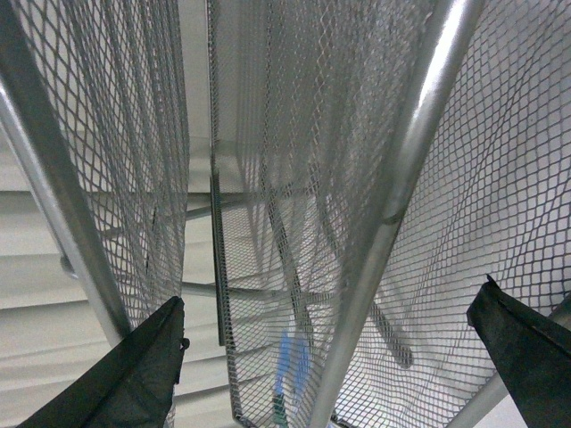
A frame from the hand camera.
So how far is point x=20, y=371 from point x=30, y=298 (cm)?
17 centimetres
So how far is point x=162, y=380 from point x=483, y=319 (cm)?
8 centimetres
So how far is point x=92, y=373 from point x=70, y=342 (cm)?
55 centimetres
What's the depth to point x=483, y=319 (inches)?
4 inches
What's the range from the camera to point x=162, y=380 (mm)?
84 millimetres
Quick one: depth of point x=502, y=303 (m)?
0.09 metres
